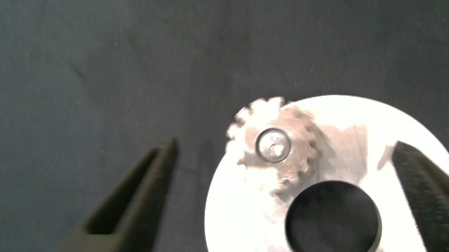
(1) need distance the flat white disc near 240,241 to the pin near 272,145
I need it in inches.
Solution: The pin near 272,145 lies at a distance from the flat white disc near 240,241 of about 2.3 in.
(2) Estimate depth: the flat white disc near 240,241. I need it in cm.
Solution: The distance between the lens and the flat white disc near 240,241 is 16.4 cm.
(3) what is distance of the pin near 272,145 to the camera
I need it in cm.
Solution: Measured from the camera, the pin near 272,145 is 14.1 cm away.
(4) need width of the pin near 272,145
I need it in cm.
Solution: The pin near 272,145 is roughly 1.6 cm across.
